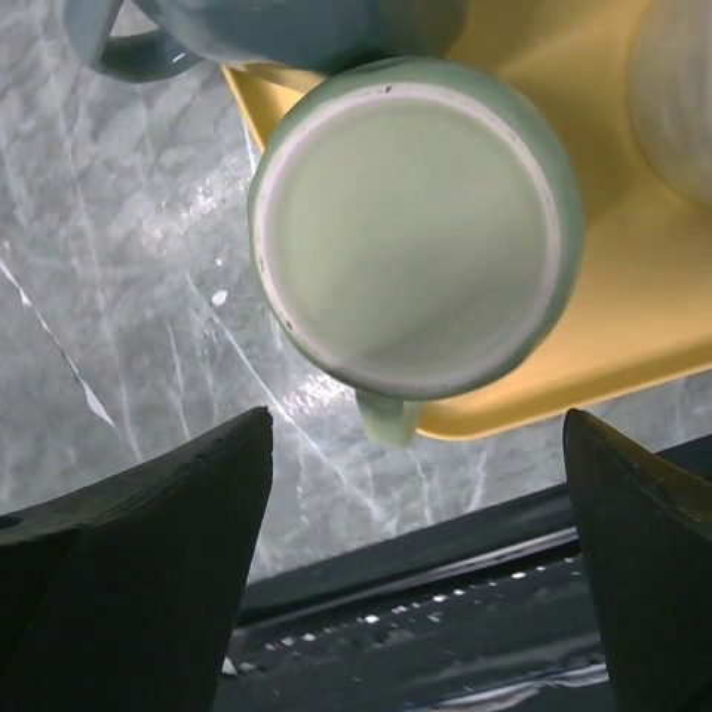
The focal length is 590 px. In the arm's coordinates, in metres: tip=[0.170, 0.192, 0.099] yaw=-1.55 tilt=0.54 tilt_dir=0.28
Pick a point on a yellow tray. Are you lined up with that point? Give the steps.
Yellow tray: pixel (686, 289)
Spot straight below the gripper: (462, 322)
Gap right in the picture: about 0.082 m
Gap up in the picture: about 0.016 m
Picture right, in the arm's axes = (cos(yaw), sin(yaw)) = (cos(-1.55), sin(-1.55)) = (0.021, -1.000)
Picture up, in the arm's axes = (-sin(yaw), cos(yaw)) = (1.000, 0.021)
Move = gap right * picture right + gap up * picture up = 0.082 * (0.021, -1.000) + 0.016 * (1.000, 0.021) = (0.018, -0.082) m
New position = tip + move = (0.170, 0.192) + (0.018, -0.082) = (0.188, 0.110) m
Length of the move = sqrt(0.018^2 + (-0.082)^2) = 0.084 m
Lined up (within 0.02 m)? 0.084 >= 0.02, so no
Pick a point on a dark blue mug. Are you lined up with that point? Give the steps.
Dark blue mug: pixel (313, 36)
Spot straight below the gripper: (462, 322)
Gap right in the picture: about -0.020 m
Gap up in the picture: about 0.088 m
Picture right, in the arm's axes = (cos(yaw), sin(yaw)) = (cos(-1.55), sin(-1.55)) = (0.021, -1.000)
Picture up, in the arm's axes = (-sin(yaw), cos(yaw)) = (1.000, 0.021)
Move = gap right * picture right + gap up * picture up = -0.020 * (0.021, -1.000) + 0.088 * (1.000, 0.021) = (0.088, 0.022) m
New position = tip + move = (0.170, 0.192) + (0.088, 0.022) = (0.258, 0.214) m
Length of the move = sqrt(0.088^2 + 0.022^2) = 0.091 m
Lined up (within 0.02 m)? 0.091 >= 0.02, so no
